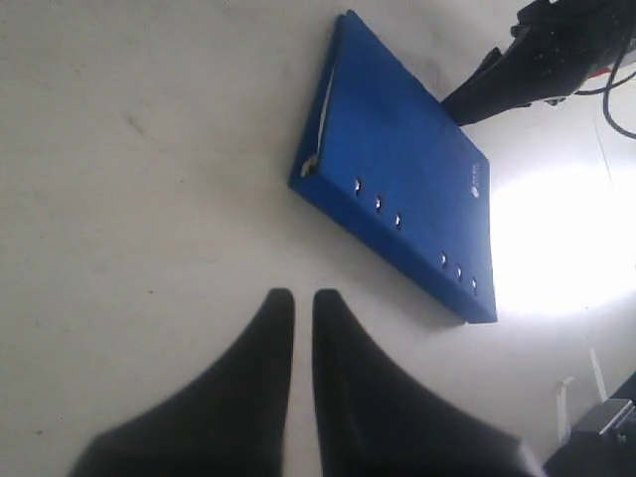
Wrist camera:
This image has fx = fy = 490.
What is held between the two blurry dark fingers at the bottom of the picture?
Nothing is held between them.
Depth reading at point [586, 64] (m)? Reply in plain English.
Looking through the camera, point [586, 64] is about 0.325 m away.
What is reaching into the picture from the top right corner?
It is a black mechanical-looking arm or tool with a cable beside it.
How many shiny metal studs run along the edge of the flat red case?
The flat case is blue, not red, and six shiny studs can be seen along its edge.
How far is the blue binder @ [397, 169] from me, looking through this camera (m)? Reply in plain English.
Looking through the camera, the blue binder @ [397, 169] is about 0.292 m away.
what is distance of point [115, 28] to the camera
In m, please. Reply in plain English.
The z-distance from the camera to point [115, 28] is 0.213 m.
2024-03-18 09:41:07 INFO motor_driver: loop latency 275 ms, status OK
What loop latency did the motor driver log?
The motor driver logged a loop latency of 275 ms.
